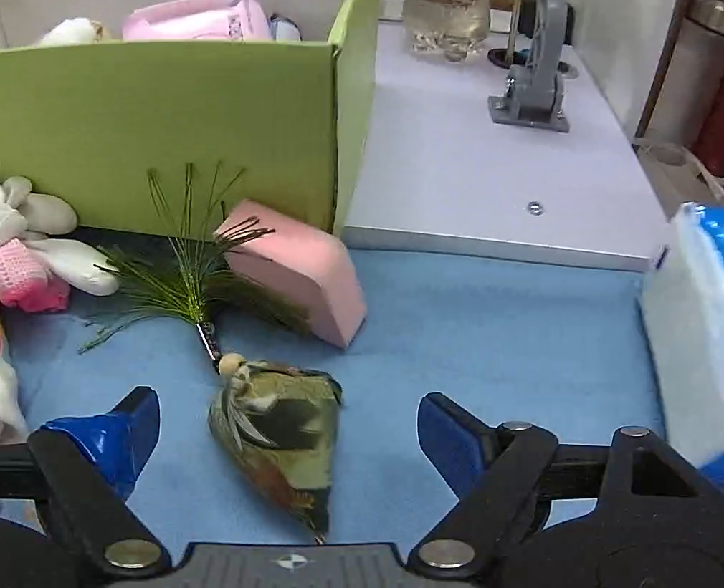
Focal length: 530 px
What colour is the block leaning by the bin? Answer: Pink
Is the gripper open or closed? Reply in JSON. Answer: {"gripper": "open"}
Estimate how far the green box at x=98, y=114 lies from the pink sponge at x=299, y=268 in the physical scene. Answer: 3.5 inches
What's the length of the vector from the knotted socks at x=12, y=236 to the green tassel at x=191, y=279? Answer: 2.9 inches
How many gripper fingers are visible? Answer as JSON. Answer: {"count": 2}
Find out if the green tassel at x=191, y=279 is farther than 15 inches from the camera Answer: No
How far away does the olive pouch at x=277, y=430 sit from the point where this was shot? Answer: 5.5 inches
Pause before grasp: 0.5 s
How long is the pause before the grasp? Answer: 0.5 s
